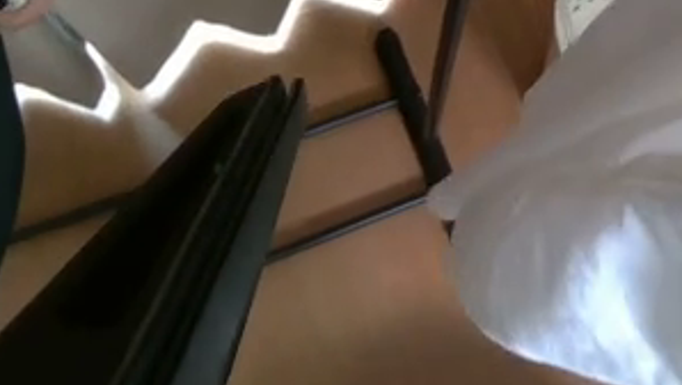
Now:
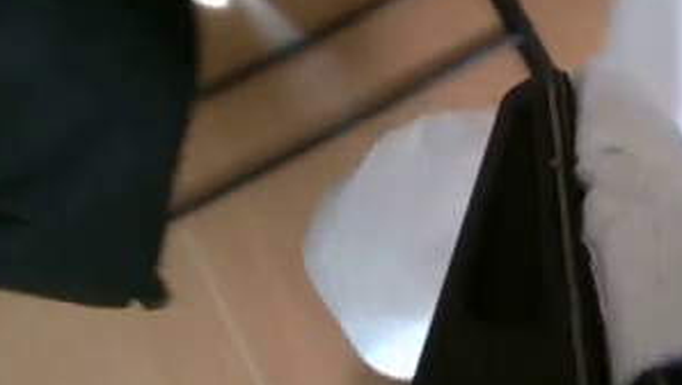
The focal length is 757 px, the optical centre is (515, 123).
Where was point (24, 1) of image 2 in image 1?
out of view
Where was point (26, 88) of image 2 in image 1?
out of view
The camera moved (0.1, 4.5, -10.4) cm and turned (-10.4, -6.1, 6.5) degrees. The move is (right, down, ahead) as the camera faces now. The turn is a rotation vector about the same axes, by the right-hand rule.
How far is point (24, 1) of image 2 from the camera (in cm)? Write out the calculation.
In image 1: out of view, so can't triangulate
Depth by eye ≈ 41.5 cm
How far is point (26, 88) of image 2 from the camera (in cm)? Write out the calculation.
In image 1: out of view, so can't triangulate
Depth by eye ≈ 42.7 cm
